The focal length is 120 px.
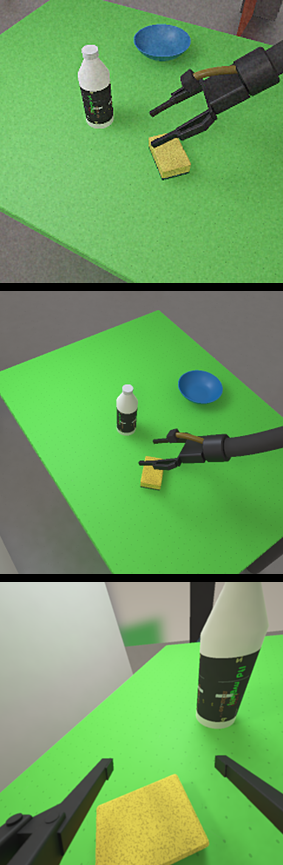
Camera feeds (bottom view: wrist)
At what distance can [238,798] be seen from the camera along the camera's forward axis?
0.420 ft

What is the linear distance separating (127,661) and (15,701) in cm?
56.7

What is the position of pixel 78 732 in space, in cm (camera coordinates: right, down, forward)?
(-13.3, 1.9, 27.9)

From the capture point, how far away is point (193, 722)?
21.7 cm

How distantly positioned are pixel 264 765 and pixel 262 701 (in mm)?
131

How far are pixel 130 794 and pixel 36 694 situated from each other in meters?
0.50

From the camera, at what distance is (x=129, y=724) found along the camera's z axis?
0.837ft

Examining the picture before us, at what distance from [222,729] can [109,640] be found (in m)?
0.69

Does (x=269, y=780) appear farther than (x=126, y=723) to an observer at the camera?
No

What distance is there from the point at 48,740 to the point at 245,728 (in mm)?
616

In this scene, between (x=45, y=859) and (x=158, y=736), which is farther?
(x=158, y=736)

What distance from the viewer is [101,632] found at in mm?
595

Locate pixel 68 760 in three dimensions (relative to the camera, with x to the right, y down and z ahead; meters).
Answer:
(-0.126, 0.065, 0.230)

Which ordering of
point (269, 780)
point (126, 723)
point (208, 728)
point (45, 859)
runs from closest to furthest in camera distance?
point (45, 859) < point (269, 780) < point (208, 728) < point (126, 723)

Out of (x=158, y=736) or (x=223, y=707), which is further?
(x=158, y=736)

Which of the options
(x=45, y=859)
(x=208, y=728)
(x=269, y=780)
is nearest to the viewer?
(x=45, y=859)

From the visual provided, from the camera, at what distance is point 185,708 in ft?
0.81

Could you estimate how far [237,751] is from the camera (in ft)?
0.53

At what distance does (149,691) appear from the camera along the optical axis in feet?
1.07

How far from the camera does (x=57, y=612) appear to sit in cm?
44.6

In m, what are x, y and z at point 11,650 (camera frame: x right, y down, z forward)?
(-0.369, -0.212, 0.383)

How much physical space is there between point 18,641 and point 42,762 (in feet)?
1.27

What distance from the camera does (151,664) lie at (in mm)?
462
